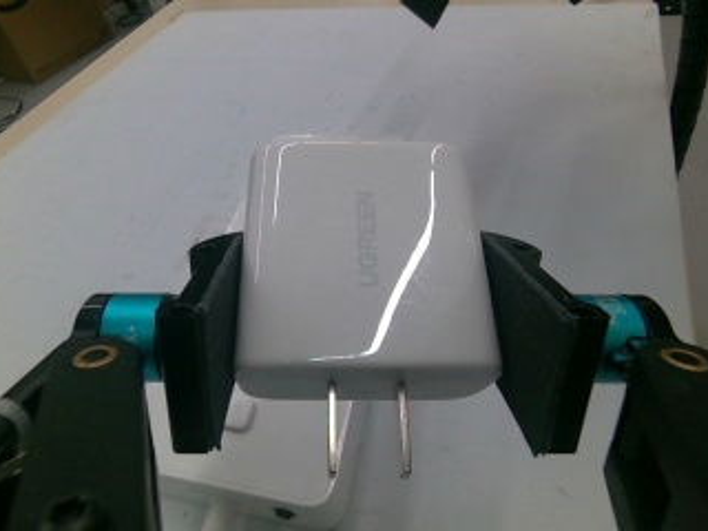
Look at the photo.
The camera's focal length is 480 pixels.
range to the point at (x=189, y=505): 8 in.
the point at (x=255, y=76) z-depth: 17 in.
Euclidean distance the point at (x=540, y=423) to the point at (x=326, y=494): 4 in.
farther of the point at (x=326, y=494) and the point at (x=540, y=423): The point at (x=326, y=494).
line length the point at (x=461, y=71) to the point at (x=636, y=503): 15 in.
the point at (x=461, y=71) depth from viewpoint: 16 in.
farther from camera (the point at (x=636, y=503) vs the point at (x=100, y=213)): The point at (x=100, y=213).
distance from the point at (x=255, y=76) to the point at (x=100, y=213): 8 in.
